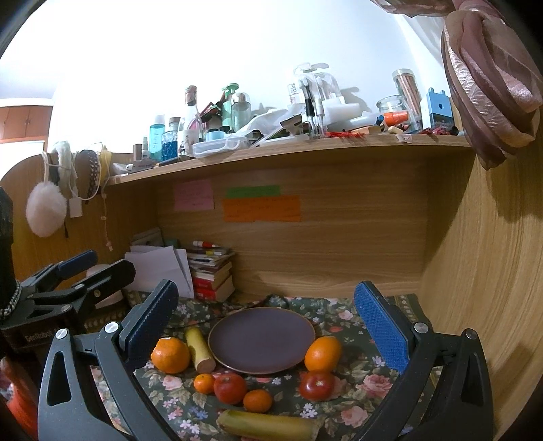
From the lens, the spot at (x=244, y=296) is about 21.9 inches away.
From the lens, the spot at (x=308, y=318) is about 17.0 inches away.
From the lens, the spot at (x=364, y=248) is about 17.9 inches away.
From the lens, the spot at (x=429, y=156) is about 11.6 inches away.
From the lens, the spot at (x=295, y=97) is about 15.7 inches away.
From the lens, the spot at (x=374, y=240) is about 17.4 inches away.
